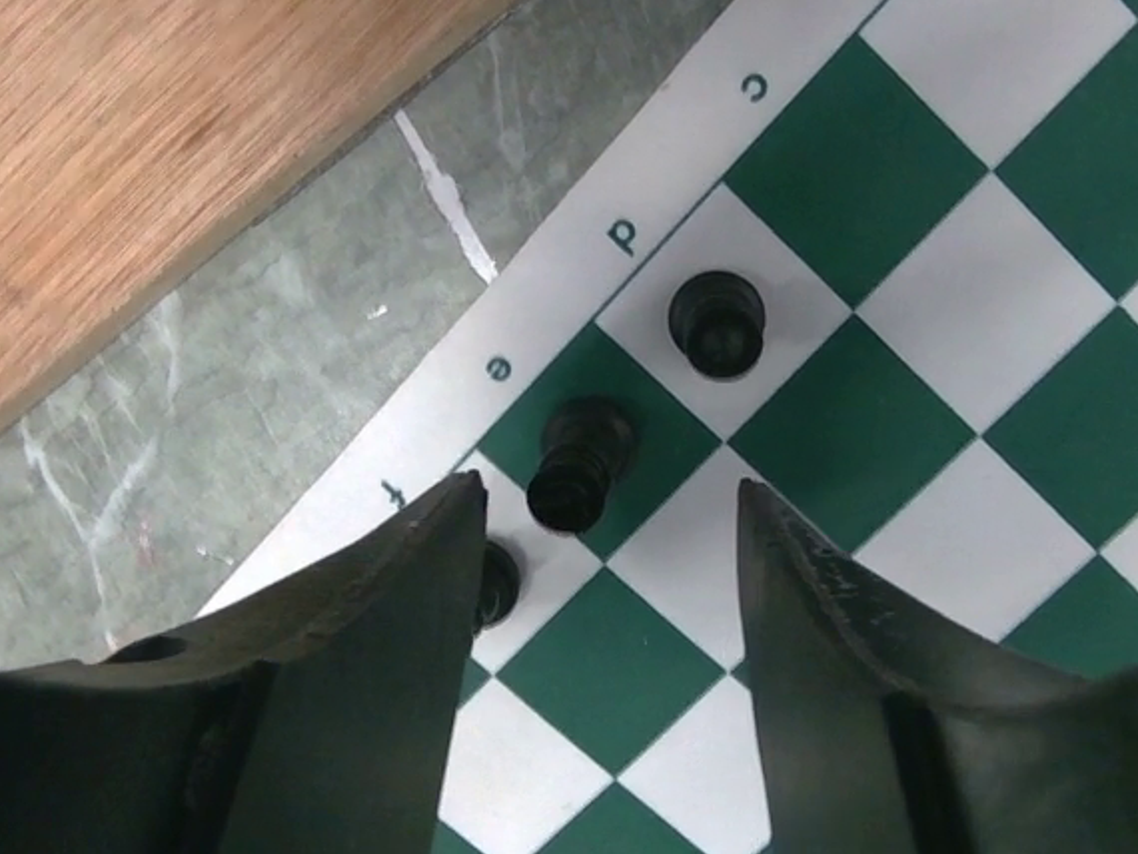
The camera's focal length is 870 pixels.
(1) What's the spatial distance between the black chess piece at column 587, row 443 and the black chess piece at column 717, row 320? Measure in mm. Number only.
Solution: 34
